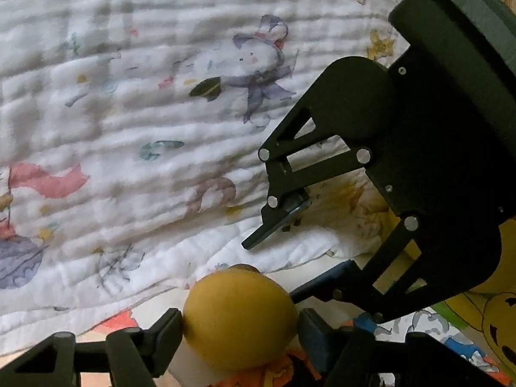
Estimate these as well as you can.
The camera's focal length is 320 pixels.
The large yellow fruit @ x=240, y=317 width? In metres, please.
About 0.056 metres
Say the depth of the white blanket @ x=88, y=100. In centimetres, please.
About 12.5 centimetres
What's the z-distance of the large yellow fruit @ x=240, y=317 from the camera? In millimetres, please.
About 145 millimetres
